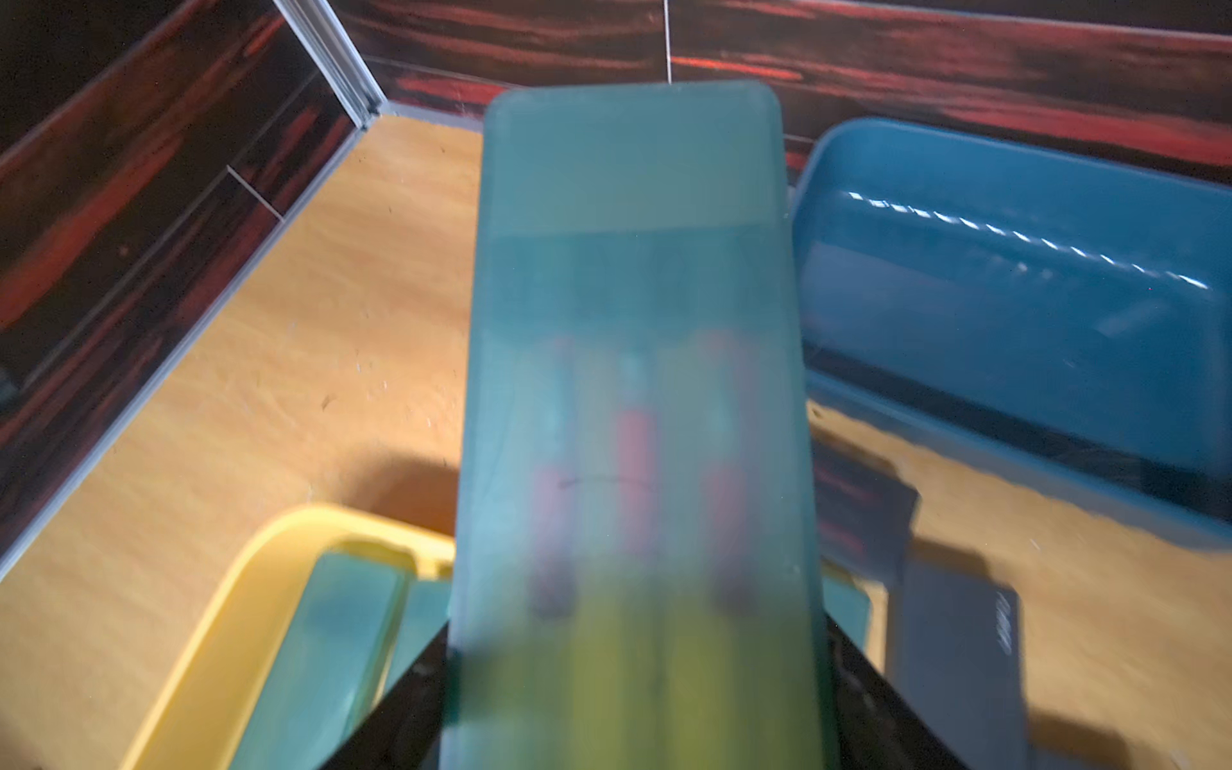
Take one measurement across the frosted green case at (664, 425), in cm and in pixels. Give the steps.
Actual size ~ 6.7 cm
Edge pixels: (464, 425), (807, 425)
Size in the image = 807 - 464 = 343 px
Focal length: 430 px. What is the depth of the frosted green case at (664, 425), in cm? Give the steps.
Depth = focal length * actual size / size in the image = 430 * 6.7 / 343 = 8.4 cm
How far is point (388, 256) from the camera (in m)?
0.481
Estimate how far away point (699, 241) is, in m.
0.093
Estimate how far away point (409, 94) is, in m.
0.590
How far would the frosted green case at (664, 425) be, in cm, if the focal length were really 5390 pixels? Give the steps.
Depth = focal length * actual size / size in the image = 5390 * 6.7 / 343 = 105.3 cm
